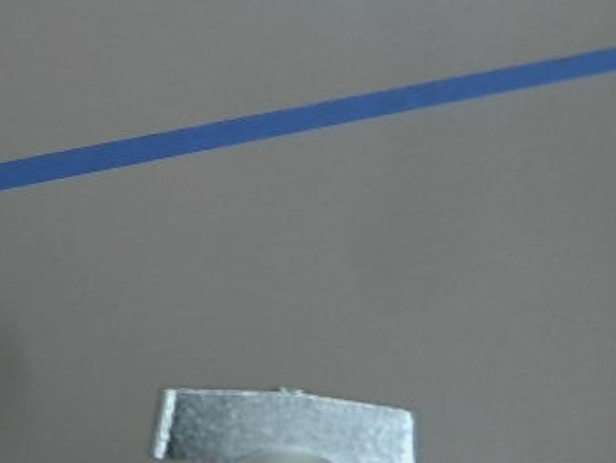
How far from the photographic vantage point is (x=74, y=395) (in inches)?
11.45

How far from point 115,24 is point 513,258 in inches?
7.23

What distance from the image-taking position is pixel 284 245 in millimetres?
319

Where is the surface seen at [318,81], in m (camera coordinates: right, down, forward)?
(0.004, -0.060, 0.330)

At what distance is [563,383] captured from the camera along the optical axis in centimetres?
34.6

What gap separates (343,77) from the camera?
0.334 m

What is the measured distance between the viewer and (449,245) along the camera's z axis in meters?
0.339

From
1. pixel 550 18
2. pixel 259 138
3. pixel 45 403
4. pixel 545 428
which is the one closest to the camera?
pixel 45 403

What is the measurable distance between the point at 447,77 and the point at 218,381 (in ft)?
0.506

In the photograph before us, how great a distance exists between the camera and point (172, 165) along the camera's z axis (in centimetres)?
30.9

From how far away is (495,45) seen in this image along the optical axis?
0.355 meters

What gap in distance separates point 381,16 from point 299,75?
0.045 meters

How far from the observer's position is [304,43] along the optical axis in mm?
330

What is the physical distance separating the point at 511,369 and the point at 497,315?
0.021 meters

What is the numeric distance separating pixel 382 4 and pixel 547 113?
83 mm

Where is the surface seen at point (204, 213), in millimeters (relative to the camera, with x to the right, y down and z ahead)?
(-39, -7, 311)

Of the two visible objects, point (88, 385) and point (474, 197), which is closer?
point (88, 385)

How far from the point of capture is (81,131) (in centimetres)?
30.1

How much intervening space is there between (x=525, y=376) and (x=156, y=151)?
0.169 metres

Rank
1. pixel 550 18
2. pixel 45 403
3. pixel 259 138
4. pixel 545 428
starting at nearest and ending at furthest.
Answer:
1. pixel 45 403
2. pixel 259 138
3. pixel 545 428
4. pixel 550 18

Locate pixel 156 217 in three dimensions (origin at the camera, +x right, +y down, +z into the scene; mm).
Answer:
(-57, -5, 306)

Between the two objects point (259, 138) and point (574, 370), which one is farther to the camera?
point (574, 370)

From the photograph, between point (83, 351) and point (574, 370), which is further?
point (574, 370)
